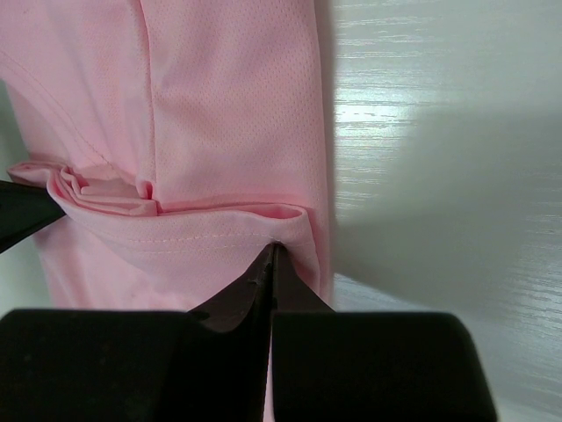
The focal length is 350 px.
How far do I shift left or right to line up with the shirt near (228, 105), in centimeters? For the shirt near (228, 105): 1.7 centimeters to the left.
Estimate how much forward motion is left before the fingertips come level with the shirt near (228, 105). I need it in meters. 0.034 meters.
